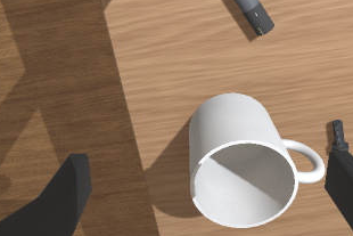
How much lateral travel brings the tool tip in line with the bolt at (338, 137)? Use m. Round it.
right 0.15 m

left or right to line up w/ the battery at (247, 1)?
right

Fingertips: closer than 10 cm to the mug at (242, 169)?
no

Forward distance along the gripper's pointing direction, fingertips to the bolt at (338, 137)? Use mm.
183 mm

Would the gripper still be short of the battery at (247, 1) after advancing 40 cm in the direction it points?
no

